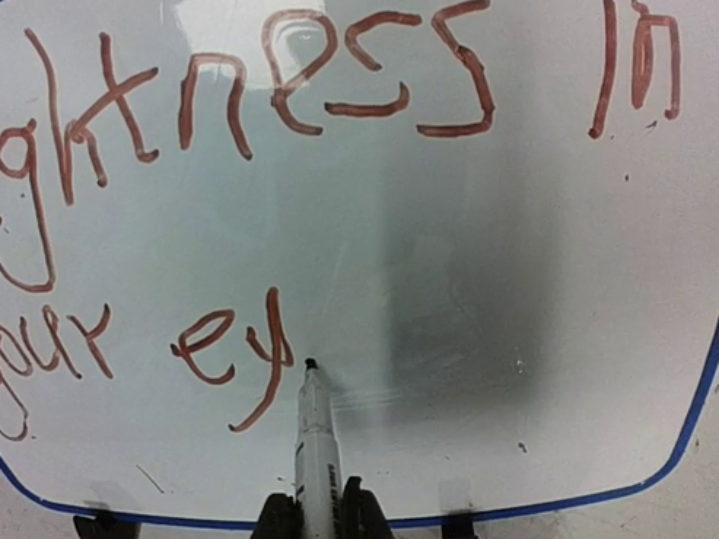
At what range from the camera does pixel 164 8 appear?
9.8cm

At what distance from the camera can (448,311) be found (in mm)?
135

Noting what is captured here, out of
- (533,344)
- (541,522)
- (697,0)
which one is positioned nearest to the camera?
(697,0)

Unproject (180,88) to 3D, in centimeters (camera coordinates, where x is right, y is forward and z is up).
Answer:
(-4.2, 10.8, 4.3)

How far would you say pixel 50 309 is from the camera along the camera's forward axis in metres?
0.139

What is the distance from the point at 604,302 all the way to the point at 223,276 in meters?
0.107

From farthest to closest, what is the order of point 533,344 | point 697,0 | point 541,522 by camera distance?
point 541,522 > point 533,344 > point 697,0

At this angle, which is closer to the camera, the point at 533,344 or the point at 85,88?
the point at 85,88

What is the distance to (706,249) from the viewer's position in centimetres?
12.5

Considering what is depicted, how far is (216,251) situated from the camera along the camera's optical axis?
0.128 metres

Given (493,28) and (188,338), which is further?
(188,338)

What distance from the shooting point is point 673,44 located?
0.098 meters

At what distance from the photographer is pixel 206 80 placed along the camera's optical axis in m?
0.107

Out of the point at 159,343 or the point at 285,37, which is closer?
the point at 285,37

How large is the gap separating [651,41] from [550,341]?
87mm

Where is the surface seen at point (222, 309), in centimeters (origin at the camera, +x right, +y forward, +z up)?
(-3.8, 13.7, -1.1)

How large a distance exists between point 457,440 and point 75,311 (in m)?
0.131

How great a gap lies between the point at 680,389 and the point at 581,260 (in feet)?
0.241

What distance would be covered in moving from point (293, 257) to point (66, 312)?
7.8cm

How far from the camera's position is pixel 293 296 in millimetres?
134

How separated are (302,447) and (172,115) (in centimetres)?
8.4

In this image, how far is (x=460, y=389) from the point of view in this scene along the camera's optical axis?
149 millimetres

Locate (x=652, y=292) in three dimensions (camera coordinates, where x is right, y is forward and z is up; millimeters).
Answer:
(86, 131, -7)
